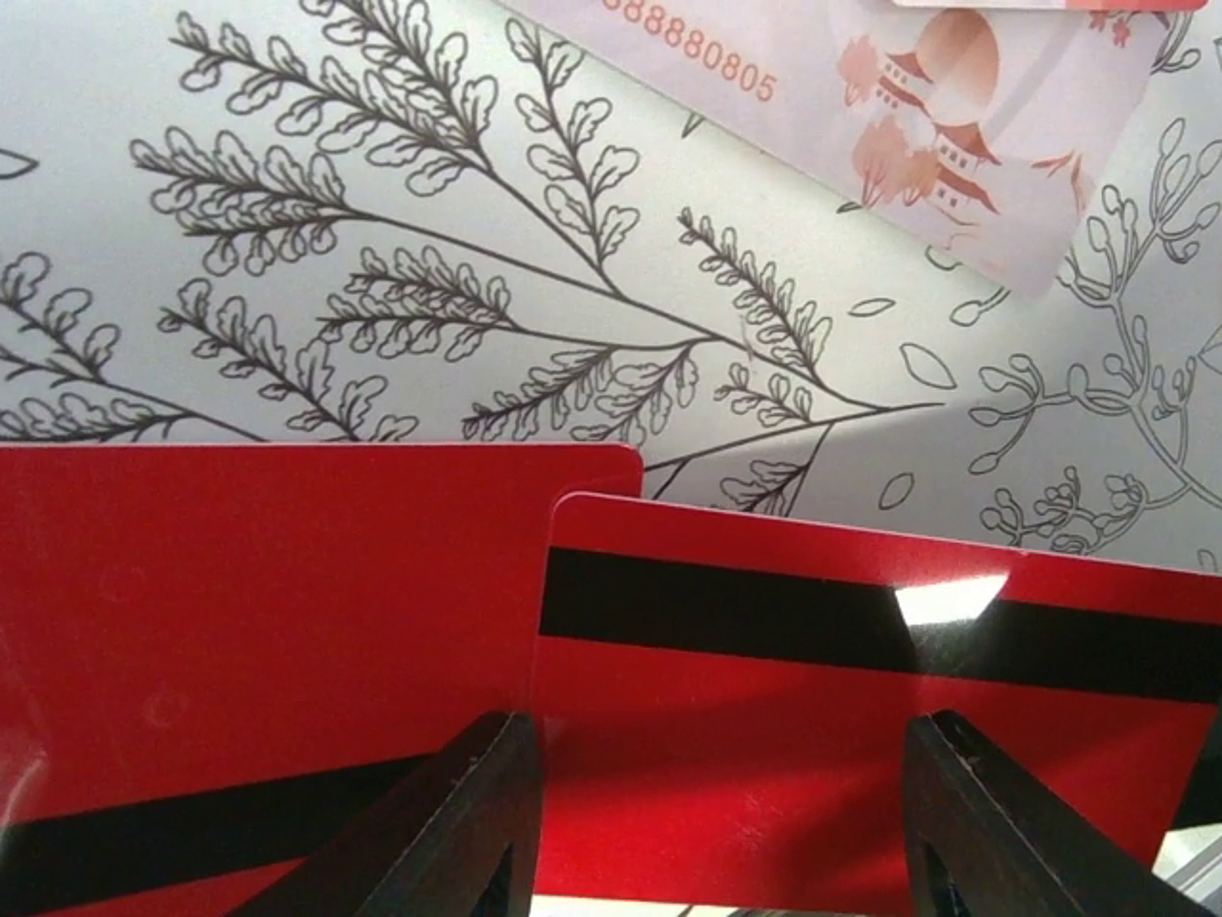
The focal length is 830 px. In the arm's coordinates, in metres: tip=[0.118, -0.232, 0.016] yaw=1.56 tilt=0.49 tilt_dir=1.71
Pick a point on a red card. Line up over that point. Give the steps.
Red card: at (207, 619)
Where the gripper would land: (708, 734)
Error right in the picture ≈ -0.047 m
Error up in the picture ≈ 0.024 m
Picture right, in the arm's axes = (cos(yaw), sin(yaw)) = (cos(1.56), sin(1.56)) = (0.011, 1.000)
Picture up, in the arm's axes = (-sin(yaw), cos(yaw)) = (-1.000, 0.011)
Move = error right · picture right + error up · picture up = -0.047 · (0.011, 1.000) + 0.024 · (-1.000, 0.011) = (-0.025, -0.047) m
New position = tip + move = (0.118, -0.232) + (-0.025, -0.047) = (0.093, -0.279) m
Length of the move = √((-0.025)² + (-0.047)²) = 0.053 m
Lined up before the move (within 0.02 m)? 0.053 ≥ 0.02, so no
